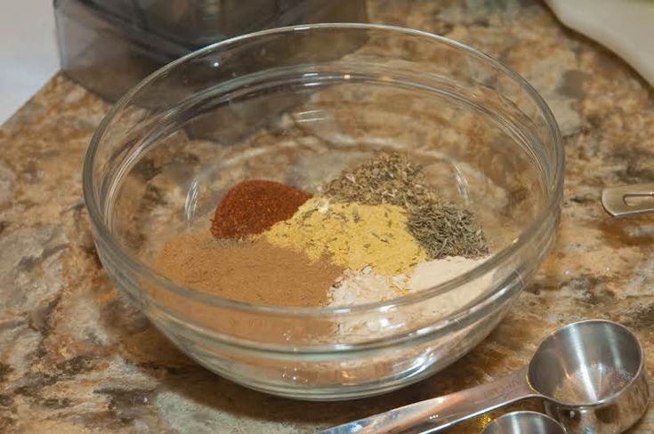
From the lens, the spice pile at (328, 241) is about five hundred thirty-five millimetres away.
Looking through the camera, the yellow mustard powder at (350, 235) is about five hundred thirty-eight millimetres away.
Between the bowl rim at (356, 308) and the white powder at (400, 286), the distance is sixty-one millimetres.
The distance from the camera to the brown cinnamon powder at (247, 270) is five hundred twenty-two millimetres.
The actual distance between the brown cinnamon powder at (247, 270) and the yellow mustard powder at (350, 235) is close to forty-one millimetres.
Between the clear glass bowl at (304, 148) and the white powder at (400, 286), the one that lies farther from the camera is the clear glass bowl.
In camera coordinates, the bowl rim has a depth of four hundred fifty-three millimetres.
